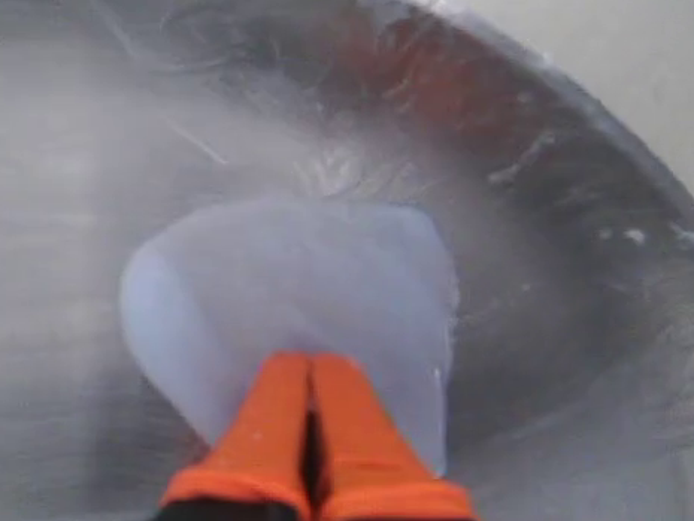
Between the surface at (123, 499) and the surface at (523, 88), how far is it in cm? 9
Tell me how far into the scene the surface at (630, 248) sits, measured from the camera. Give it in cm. 12
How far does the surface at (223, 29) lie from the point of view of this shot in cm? 11
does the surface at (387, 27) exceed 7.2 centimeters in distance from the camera Yep
